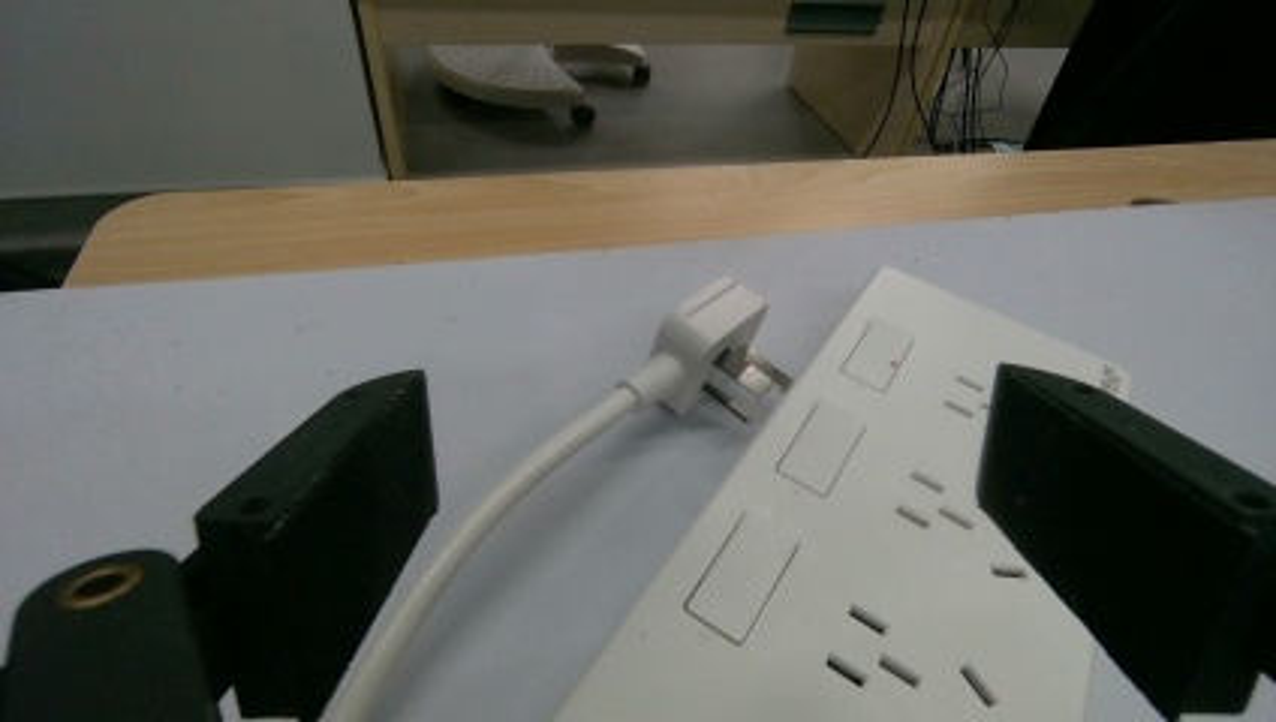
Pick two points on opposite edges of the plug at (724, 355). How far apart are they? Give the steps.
Actual span ≈ 3.9 cm
Endpoints: (691, 407), (761, 298)
Span in the image = √((761 − 691)² + (407 − 298)²) = 130 px
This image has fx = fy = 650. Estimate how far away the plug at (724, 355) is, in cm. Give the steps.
Distance = focal length × actual span ÷ span in the image = 650 × 3.9 ÷ 130 = 19.5 cm
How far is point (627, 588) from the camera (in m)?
0.164
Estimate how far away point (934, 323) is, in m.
0.211
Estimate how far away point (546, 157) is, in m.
1.589
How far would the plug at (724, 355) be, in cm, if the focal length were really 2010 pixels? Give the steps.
Distance = focal length × actual span ÷ span in the image = 2010 × 3.9 ÷ 130 = 60.3 cm
